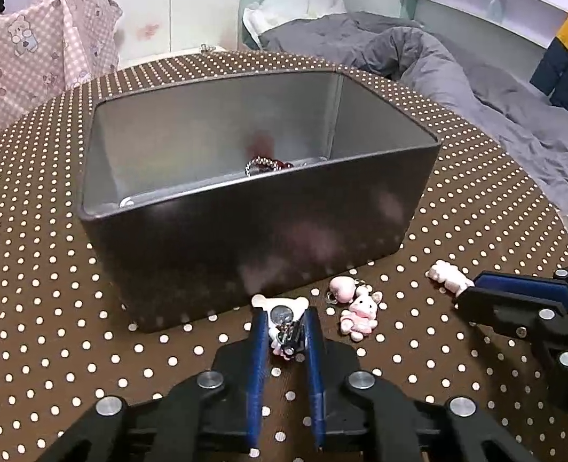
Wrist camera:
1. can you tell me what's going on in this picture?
a gripper is reaching toward small white-and-pink charms beside an open dark grey container on a dotted cloth, with another dark gripper-like part at the right.
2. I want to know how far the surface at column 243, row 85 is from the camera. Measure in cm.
16.7
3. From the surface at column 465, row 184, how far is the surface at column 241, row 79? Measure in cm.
18.1
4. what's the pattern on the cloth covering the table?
it's covered in small, light polka dots on a brown background.
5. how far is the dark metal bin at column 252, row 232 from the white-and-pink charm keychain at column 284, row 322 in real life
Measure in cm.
3.7
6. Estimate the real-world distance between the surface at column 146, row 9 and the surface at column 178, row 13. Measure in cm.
17.0
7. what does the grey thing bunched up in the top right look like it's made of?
soft fabric
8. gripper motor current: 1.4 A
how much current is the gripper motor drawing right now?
the gripper motor is drawing 1.4 A.
